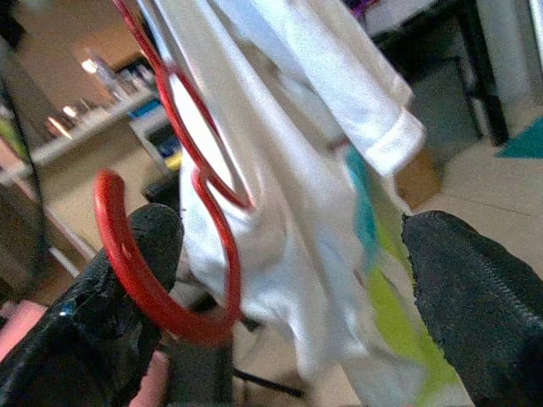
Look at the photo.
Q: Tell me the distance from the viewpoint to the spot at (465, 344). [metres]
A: 0.072 metres
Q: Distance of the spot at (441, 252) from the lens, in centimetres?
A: 8.1 centimetres
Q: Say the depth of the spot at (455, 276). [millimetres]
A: 74 millimetres
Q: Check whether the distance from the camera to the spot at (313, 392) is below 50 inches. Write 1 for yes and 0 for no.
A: 1
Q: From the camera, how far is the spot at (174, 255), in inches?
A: 3.7 inches
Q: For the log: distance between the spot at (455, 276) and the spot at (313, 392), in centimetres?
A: 98.1 centimetres
